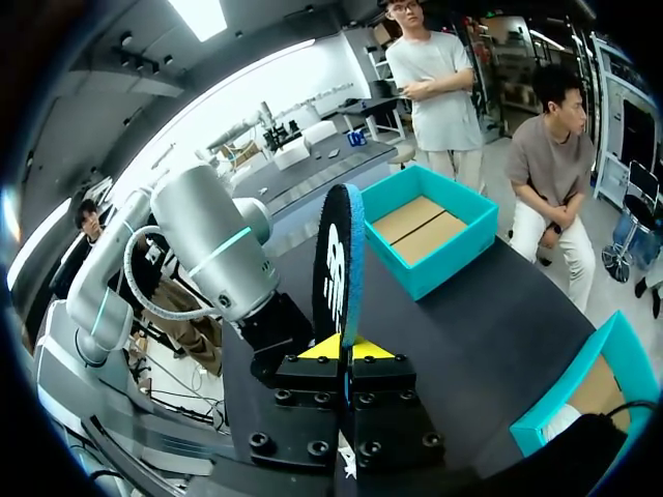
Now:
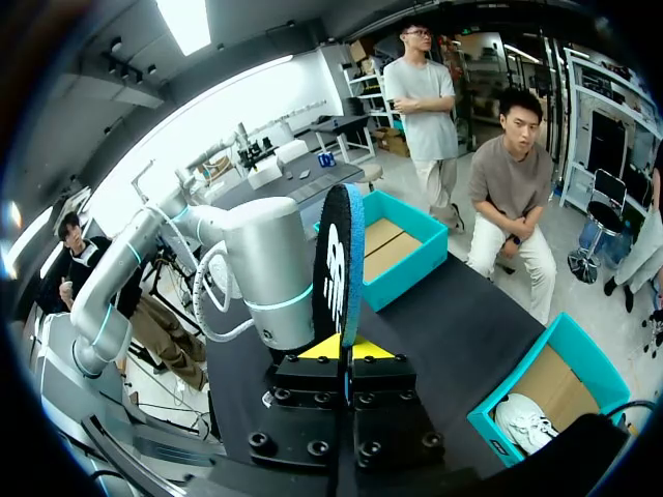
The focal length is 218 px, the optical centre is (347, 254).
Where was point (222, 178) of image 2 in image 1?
[248, 162]
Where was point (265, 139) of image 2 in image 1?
[292, 122]
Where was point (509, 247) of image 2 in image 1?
[549, 236]
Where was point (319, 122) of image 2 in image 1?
[346, 105]
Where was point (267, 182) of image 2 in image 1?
[294, 163]
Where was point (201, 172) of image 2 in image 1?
[225, 156]
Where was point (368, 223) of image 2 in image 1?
[402, 202]
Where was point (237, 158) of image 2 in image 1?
[263, 142]
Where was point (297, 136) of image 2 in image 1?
[325, 118]
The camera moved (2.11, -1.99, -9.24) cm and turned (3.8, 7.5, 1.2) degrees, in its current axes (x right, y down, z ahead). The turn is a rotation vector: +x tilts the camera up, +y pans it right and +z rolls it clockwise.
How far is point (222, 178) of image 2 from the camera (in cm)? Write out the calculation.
In image 1: (248, 162)
Lens distortion: too large to triangulate
Depth ≈ 361.6 cm
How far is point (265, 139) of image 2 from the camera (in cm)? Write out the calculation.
In image 1: (292, 122)
Lens distortion: too large to triangulate
Depth ≈ 321.4 cm
